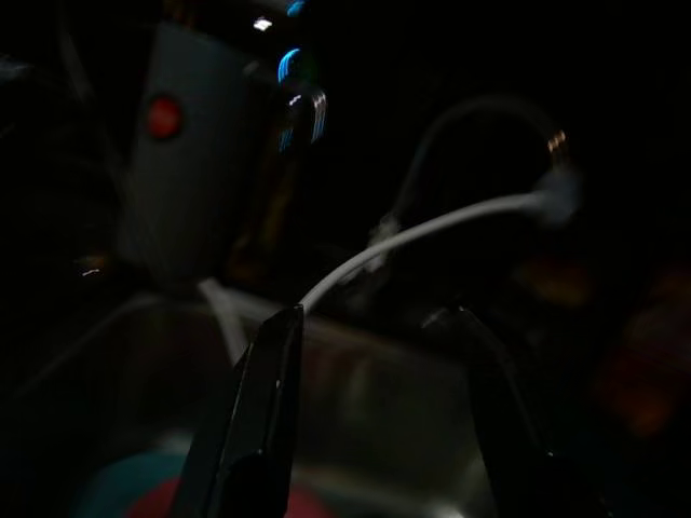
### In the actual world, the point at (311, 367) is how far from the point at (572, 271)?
36.0 centimeters.

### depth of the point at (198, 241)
47.1 centimeters.

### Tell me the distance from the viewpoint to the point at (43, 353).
33.1 centimeters.

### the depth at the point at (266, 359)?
8.2 centimeters.

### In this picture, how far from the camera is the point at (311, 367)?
52.1 centimeters.

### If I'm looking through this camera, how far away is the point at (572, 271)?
57.5 centimeters.

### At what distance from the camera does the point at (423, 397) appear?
53.6 centimeters.

